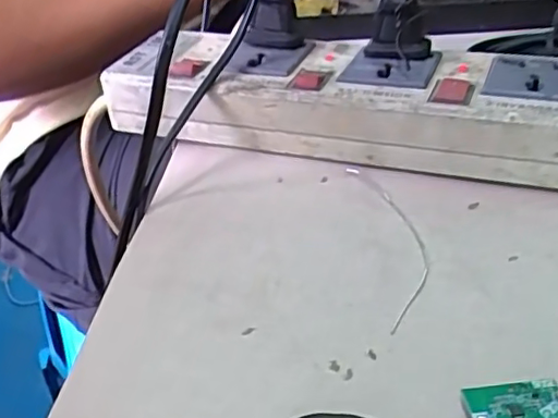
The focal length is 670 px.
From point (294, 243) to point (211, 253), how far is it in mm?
29

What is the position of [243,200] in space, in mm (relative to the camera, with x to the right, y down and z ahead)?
(-14, -3, 257)

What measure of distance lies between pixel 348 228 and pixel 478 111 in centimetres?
6.3

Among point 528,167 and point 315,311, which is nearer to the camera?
point 315,311

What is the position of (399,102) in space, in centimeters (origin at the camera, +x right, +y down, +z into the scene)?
(4.6, -4.0, 25.4)

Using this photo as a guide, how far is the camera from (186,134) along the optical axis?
0.966 feet

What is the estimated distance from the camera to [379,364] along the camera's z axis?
0.188m

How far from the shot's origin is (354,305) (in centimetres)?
20.6

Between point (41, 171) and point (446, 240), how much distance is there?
39.2 cm

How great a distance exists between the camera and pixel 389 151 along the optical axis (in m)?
0.261

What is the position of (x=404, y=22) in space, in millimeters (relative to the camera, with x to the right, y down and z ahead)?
(51, -75, 269)

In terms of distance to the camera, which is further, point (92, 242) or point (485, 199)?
point (92, 242)

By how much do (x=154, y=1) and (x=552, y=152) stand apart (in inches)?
11.76

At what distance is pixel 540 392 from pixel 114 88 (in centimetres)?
21.2

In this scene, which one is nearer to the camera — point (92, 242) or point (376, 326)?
point (376, 326)

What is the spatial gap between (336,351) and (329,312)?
0.052 ft

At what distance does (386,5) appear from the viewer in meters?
0.273

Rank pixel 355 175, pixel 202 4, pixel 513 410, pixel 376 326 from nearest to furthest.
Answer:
pixel 513 410 < pixel 376 326 < pixel 355 175 < pixel 202 4

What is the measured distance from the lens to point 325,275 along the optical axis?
0.714 ft

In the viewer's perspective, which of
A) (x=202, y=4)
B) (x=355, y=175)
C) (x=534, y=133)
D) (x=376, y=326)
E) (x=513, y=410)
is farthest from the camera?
(x=202, y=4)

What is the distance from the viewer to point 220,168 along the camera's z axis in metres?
0.279

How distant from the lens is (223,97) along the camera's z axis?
0.907 ft

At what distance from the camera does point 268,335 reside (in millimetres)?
199
